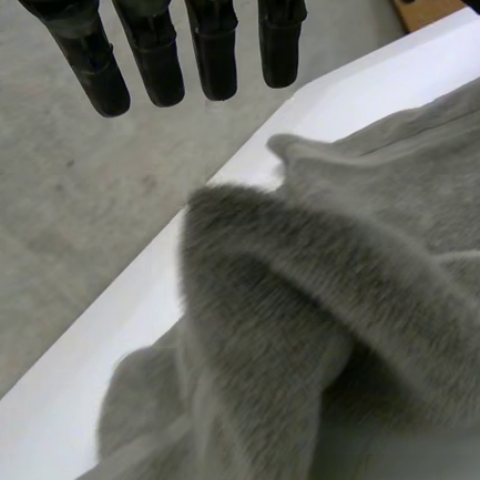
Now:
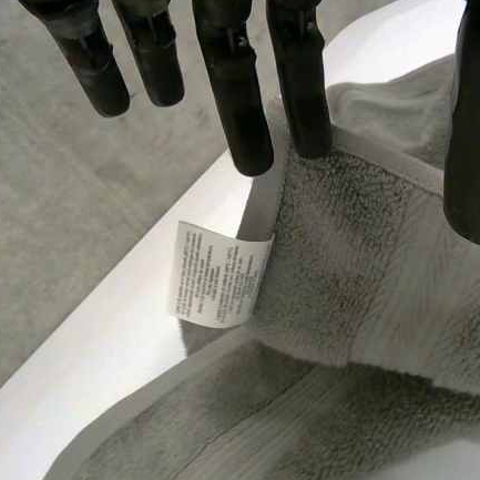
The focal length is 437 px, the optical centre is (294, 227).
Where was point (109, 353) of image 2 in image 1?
[21, 463]
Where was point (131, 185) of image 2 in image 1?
[68, 258]
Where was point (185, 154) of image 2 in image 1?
[130, 222]
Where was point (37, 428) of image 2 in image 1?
out of view
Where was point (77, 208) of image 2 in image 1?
[3, 286]
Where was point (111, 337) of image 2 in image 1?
[27, 441]
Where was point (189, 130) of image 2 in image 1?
[134, 196]
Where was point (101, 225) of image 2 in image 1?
[32, 303]
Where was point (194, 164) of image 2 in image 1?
[140, 232]
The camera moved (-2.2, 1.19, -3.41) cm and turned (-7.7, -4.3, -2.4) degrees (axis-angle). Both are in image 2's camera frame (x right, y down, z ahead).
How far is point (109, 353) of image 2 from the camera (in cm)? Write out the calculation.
Match in image 1: (21, 463)
Lens distortion: small
With the camera's turn undone = (21, 463) rotated by (7.7, 4.3, 2.4) degrees = (71, 374)
Parallax in x = 71 - 109 = -38 px
Pixels from centre = 71 - 294 = -223 px
Depth = (focal length × move right - pixels from centre × move ahead) / parallax = (437 × (-2.2) - (-223) × (-3.41)) / (-38) = (-961.4 - 760.43) / (-38) = -1721.83 / (-38) = 45.3 cm
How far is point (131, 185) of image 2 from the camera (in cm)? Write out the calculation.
Match in image 1: (68, 258)
Lens distortion: small
With the camera's turn undone = (68, 258) rotated by (7.7, 4.3, 2.4) degrees = (108, 191)
Parallax in x = 108 - 131 = -23 px
Pixels from centre = 108 - 294 = -186 px
Depth = (focal length × move right - pixels from centre × move ahead) / parallax = (437 × (-2.2) - (-186) × (-3.41)) / (-23) = (-961.4 - 634.26) / (-23) = -1595.66 / (-23) = 69.4 cm
